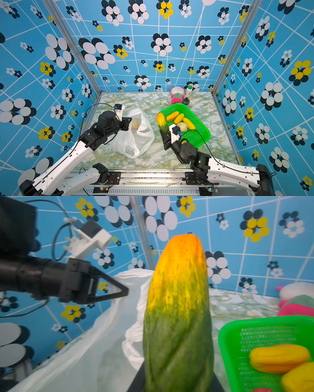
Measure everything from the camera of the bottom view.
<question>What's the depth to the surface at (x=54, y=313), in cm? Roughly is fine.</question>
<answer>62</answer>
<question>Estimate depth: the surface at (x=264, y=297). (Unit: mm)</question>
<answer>491</answer>
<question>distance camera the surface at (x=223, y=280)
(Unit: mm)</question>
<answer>633</answer>
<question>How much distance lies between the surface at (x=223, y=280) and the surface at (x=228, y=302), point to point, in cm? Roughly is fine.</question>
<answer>15</answer>
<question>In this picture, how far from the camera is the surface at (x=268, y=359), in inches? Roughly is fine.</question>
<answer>11</answer>
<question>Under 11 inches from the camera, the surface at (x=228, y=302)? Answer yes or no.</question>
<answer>no</answer>
